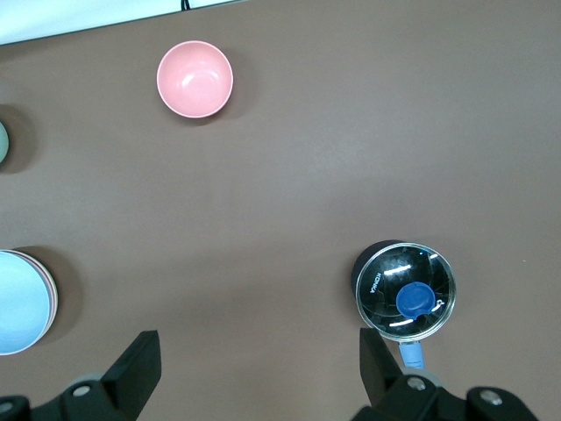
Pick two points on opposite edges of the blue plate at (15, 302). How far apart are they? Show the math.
True size ≈ 16.4 cm
Edges: (25, 261), (25, 349)
Size in pixels = 349 - 261 = 88 px
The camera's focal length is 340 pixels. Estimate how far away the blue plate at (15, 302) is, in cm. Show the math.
Depth = focal length × true size / size in pixels = 340 × 16.4 / 88 = 63.4 cm
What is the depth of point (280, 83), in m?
0.649
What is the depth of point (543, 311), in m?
0.655
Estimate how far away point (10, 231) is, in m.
0.679
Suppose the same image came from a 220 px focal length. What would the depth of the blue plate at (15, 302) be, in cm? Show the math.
Depth = focal length × true size / size in pixels = 220 × 16.4 / 88 = 41.0 cm
